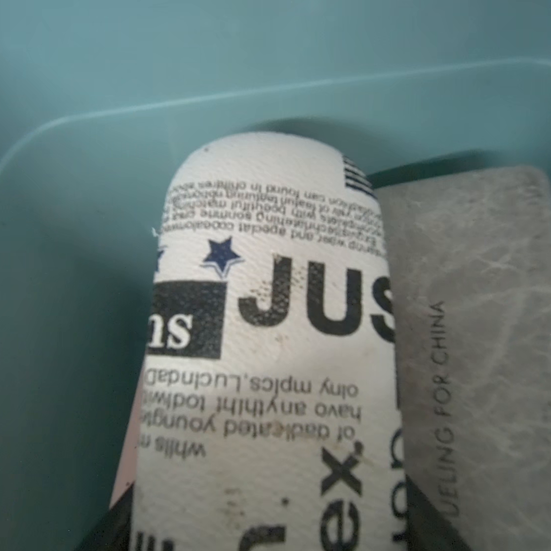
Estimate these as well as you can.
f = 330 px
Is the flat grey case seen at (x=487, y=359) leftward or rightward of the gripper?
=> right
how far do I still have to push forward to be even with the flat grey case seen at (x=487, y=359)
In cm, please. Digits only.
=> 1.6
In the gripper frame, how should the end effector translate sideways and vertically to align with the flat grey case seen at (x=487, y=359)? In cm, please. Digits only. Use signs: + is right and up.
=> 6.1, 3.0
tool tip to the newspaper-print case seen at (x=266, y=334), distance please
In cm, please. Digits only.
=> 5.1
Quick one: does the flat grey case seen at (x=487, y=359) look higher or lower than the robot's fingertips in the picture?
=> higher
